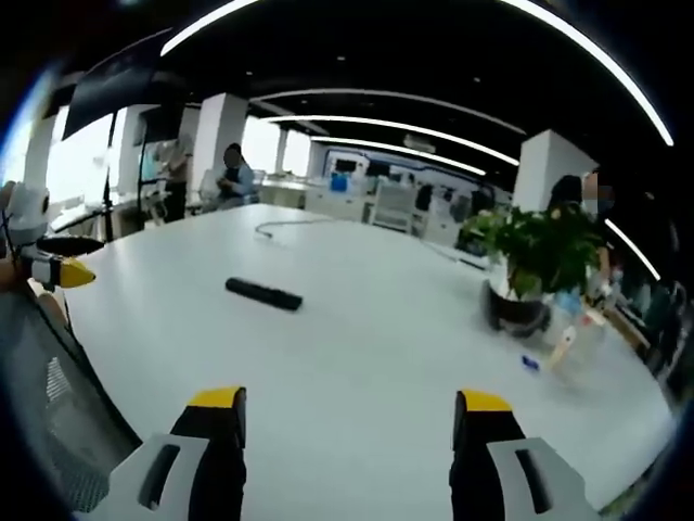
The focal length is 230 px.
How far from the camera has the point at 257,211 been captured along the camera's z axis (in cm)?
107.0

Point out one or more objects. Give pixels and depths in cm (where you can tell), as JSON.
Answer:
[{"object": "grey mesh chair", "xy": [55, 413]}, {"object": "small bottle", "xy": [564, 345]}, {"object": "remote control", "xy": [264, 292], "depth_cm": 38.0}]

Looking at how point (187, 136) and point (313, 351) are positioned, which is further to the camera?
point (187, 136)

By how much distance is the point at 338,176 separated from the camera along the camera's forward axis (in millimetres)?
3228

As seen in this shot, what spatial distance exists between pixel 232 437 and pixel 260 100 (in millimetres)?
4931

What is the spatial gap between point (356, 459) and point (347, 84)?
12.618ft

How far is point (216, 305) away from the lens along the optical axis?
33.2 cm

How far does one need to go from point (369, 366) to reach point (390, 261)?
44.3 cm

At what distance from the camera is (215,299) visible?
0.348 metres

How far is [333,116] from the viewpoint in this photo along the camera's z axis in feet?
12.971

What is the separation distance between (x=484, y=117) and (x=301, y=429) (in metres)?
4.046

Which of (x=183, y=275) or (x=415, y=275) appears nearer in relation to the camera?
(x=183, y=275)

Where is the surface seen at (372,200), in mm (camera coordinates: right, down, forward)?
(311, -1012, 2750)

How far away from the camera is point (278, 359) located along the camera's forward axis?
0.264m

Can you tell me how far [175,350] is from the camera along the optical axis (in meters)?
0.226

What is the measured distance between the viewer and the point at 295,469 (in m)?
0.145

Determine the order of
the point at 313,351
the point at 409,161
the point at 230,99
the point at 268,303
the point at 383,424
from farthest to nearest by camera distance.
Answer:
the point at 409,161 > the point at 230,99 > the point at 268,303 > the point at 313,351 > the point at 383,424

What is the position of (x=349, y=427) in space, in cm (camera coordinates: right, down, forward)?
(0.2, 14.6, 19.7)
